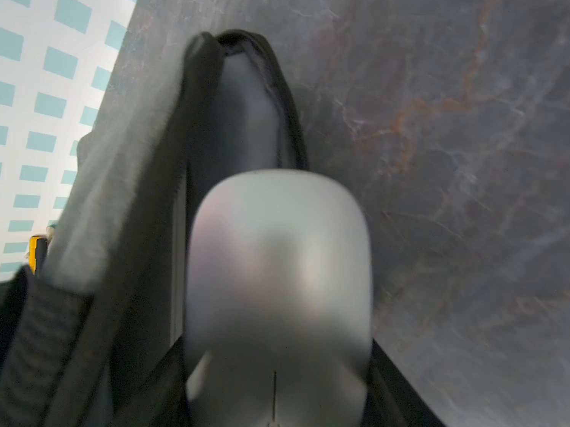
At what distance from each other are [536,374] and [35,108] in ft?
1.75

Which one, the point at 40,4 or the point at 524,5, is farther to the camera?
the point at 40,4

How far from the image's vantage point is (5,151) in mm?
354

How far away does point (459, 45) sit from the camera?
111mm

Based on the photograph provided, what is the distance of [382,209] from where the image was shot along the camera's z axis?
128mm

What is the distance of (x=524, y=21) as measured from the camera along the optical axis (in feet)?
0.33

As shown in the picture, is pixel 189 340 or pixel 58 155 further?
pixel 58 155

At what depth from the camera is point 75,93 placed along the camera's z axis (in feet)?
1.15

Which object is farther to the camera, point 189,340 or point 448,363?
point 448,363

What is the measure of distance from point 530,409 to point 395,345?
0.05 m

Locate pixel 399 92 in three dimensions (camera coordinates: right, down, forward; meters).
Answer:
(0.055, -0.055, 0.124)

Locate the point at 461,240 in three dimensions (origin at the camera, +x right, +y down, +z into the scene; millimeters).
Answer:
(75, 10, 110)

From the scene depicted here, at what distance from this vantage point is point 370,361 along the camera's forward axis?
80mm

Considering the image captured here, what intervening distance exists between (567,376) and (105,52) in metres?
0.50

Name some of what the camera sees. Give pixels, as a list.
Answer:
- silver mouse (277, 254)

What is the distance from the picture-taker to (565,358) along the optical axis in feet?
0.31

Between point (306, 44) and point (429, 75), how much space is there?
74 mm

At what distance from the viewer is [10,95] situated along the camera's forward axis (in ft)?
1.03
